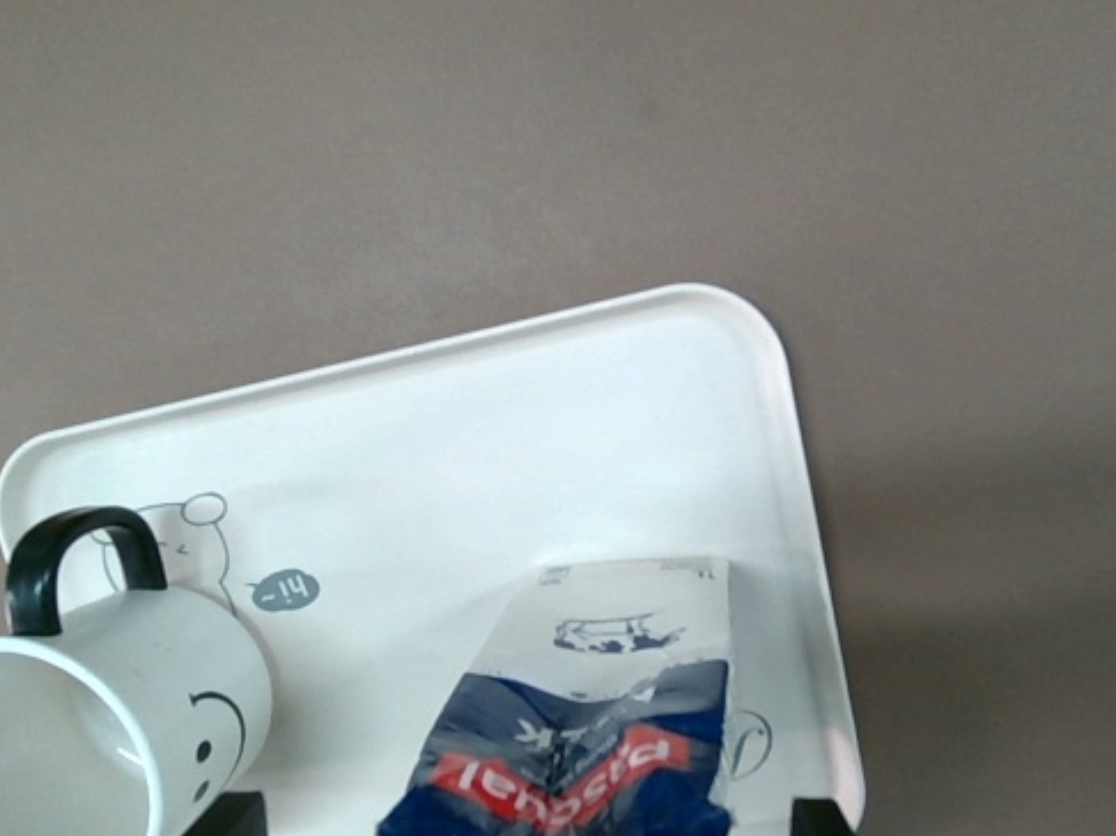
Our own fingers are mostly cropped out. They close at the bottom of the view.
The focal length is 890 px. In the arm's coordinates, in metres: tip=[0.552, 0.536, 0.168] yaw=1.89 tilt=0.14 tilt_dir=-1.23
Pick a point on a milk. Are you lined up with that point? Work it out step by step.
Milk: at (579, 795)
Spot straight below the gripper: (537, 820)
Gap right in the picture ≈ 0.009 m
Gap up in the picture ≈ 0.010 m
Picture right, in the arm's axes = (cos(yaw), sin(yaw)) = (cos(1.89), sin(1.89)) = (-0.314, 0.949)
Picture up, in the arm's axes = (-sin(yaw), cos(yaw)) = (-0.949, -0.314)
Move = gap right × picture right + gap up × picture up = 0.009 × (-0.314, 0.949) + 0.010 × (-0.949, -0.314) = (-0.012, 0.005) m
New position = tip + move = (0.552, 0.536) + (-0.012, 0.005) = (0.540, 0.541) m
Distance to move = √((-0.012)² + 0.005²) = 0.013 m
Lined up (within 0.02 m)? 0.013 < 0.02, so yes
